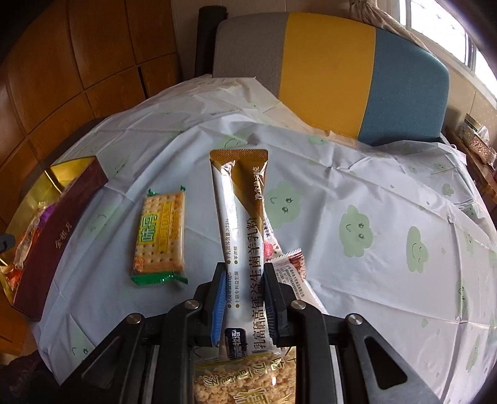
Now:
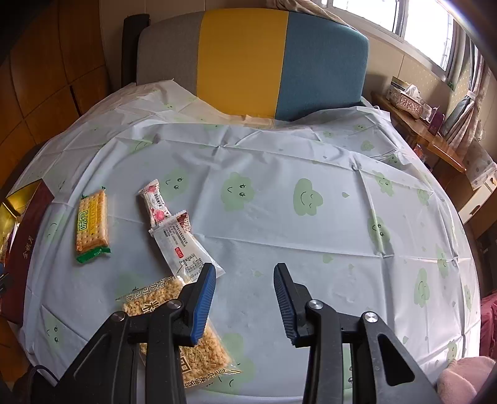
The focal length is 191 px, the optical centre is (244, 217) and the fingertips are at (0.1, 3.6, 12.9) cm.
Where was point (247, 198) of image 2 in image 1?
[366, 243]
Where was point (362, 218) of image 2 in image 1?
[453, 279]
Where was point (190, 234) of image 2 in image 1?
[307, 284]
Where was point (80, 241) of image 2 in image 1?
[142, 257]
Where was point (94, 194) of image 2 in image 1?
[169, 195]
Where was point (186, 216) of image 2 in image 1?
[301, 257]
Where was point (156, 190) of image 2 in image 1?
[262, 210]
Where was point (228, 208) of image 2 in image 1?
[347, 251]
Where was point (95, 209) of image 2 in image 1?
[168, 217]
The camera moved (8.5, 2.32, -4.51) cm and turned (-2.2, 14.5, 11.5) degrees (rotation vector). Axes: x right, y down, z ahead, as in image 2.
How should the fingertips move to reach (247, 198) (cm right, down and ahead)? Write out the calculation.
Match in image 1: (366, 243)
Lens distortion: too large to triangulate
Depth ≈ 25.3 cm
Right of the camera = (x - centre x) * depth / focal length = (247 - 244) * 25.3 / 191 = 0.4 cm
Down from the camera = (y - centre y) * depth / focal length = (198 - 217) * 25.3 / 191 = -2.5 cm
From the fingertips = (right, down, depth) - fingertips = (0.4, -2.5, 25.3) - (0.1, 3.6, 12.9) = (0.3, -6.1, 12.4) cm
Would closing now pinch that exact spot? no
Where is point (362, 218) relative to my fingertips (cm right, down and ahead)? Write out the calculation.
Match in image 1: (453, 279)
Lens distortion: too large to triangulate
Depth ≈ 24.4 cm
Right of the camera ≈ 17.5 cm
Down from the camera ≈ 0.2 cm
From the fingertips = (right, down, depth) - fingertips = (17.5, 0.2, 24.4) - (0.1, 3.6, 12.9) = (17.4, -3.4, 11.5) cm
Would closing now pinch that exact spot? no
